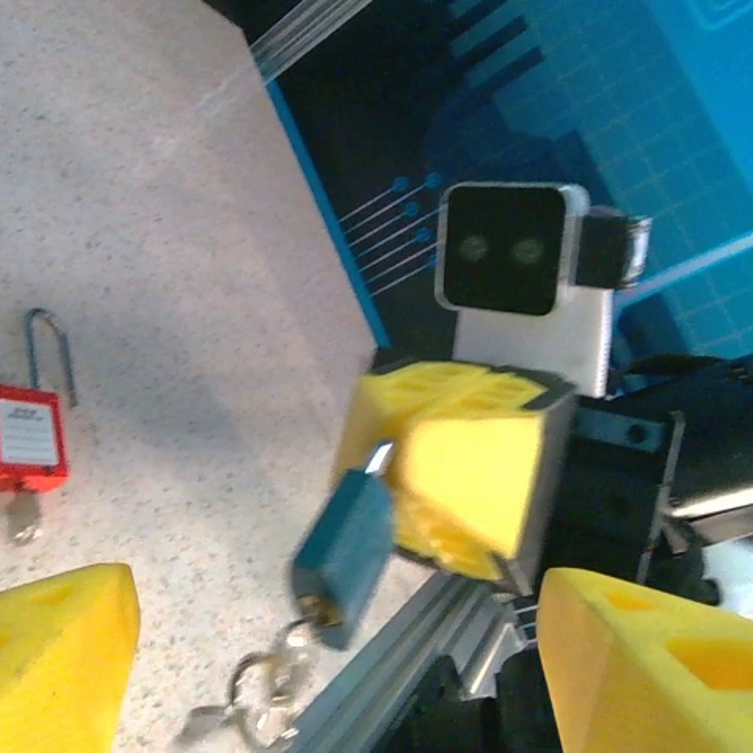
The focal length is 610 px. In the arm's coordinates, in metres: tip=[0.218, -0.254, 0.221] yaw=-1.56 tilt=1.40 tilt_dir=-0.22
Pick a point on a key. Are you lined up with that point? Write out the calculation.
Key: at (344, 545)
Going straight down, the gripper lands: left of the picture
Error right in the picture ≈ 0.007 m
Error up in the picture ≈ 0.015 m
Picture right, in the arm's axes = (cos(yaw), sin(yaw)) = (cos(-1.56), sin(-1.56)) = (0.011, -1.000)
Picture up, in the arm's axes = (-sin(yaw), cos(yaw)) = (1.000, 0.011)
Move = error right × picture right + error up × picture up = 0.007 × (0.011, -1.000) + 0.015 × (1.000, 0.011) = (0.015, -0.007) m
Target = tip + move = (0.218, -0.254) + (0.015, -0.007) = (0.233, -0.261) m
Distance to move = √(0.015² + (-0.007)²) = 0.017 m
Lined up (within 0.02 m)? 0.017 < 0.02, so yes
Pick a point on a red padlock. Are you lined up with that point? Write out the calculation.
Red padlock: at (16, 441)
Going straight down, the gripper lands: left of the picture
Error right in the picture ≈ 0.011 m
Error up in the picture ≈ 0.130 m
Picture right, in the arm's axes = (cos(yaw), sin(yaw)) = (cos(-1.56), sin(-1.56)) = (0.011, -1.000)
Picture up, in the arm's axes = (-sin(yaw), cos(yaw)) = (1.000, 0.011)
Move = error right × picture right + error up × picture up = 0.011 × (0.011, -1.000) + 0.130 × (1.000, 0.011) = (0.130, -0.010) m
Target = tip + move = (0.218, -0.254) + (0.130, -0.010) = (0.348, -0.264) m
Distance to move = √(0.130² + (-0.010)²) = 0.130 m
Lined up (within 0.02 m)? 0.130 ≥ 0.02, so no
